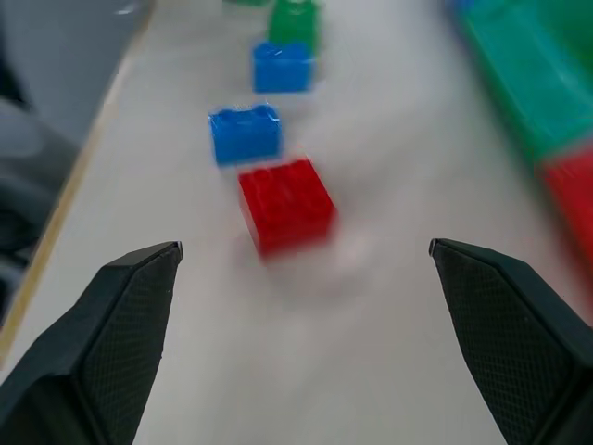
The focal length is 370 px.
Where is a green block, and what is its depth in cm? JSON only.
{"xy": [293, 18], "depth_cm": 22.0}
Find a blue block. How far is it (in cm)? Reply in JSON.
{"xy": [246, 134], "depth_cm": 16.7}
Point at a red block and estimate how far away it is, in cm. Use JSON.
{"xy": [289, 210], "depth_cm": 14.3}
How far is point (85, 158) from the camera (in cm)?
17.3
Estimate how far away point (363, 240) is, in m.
0.153
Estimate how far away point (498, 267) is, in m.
0.075
